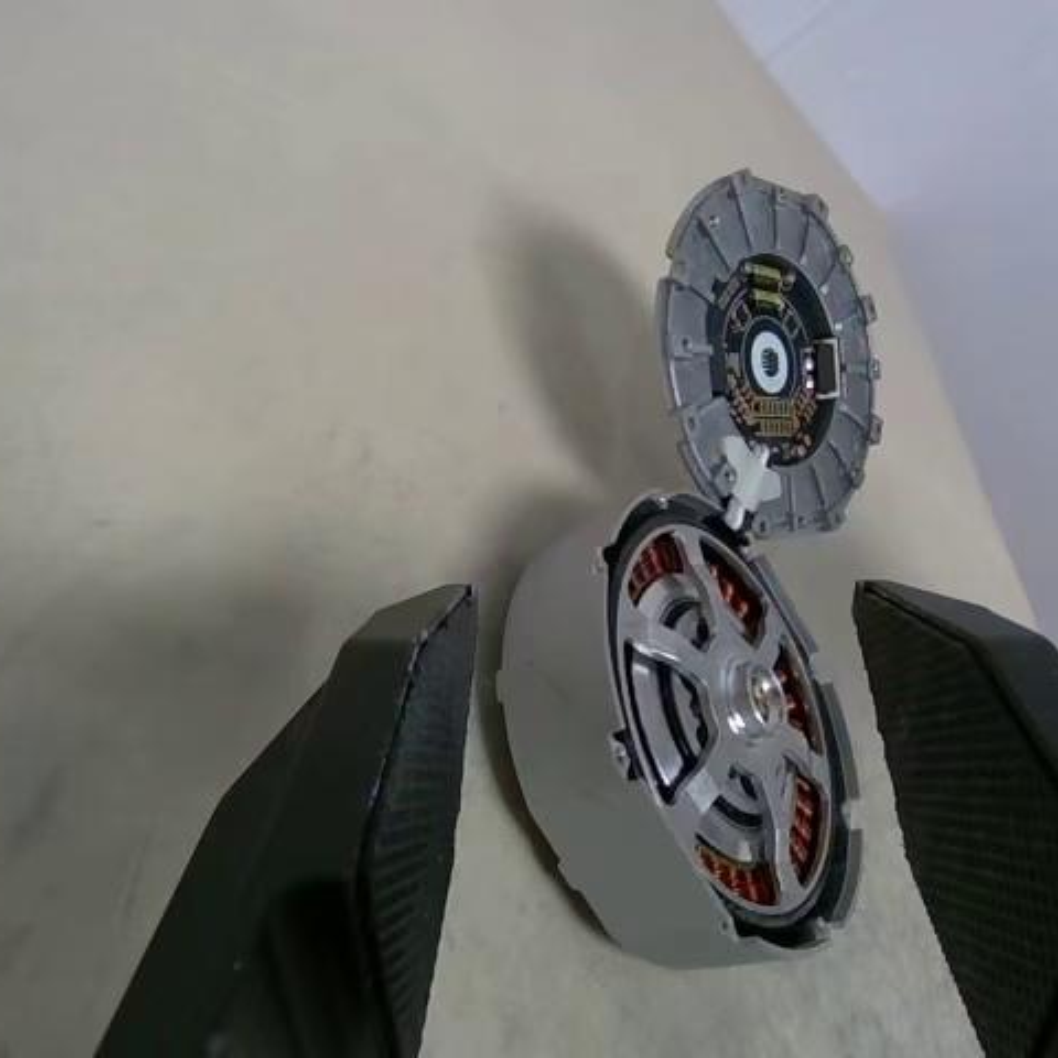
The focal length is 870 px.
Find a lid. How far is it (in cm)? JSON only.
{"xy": [761, 309], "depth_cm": 21.4}
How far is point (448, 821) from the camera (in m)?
0.09
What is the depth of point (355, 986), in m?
0.06
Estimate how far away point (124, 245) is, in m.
0.13
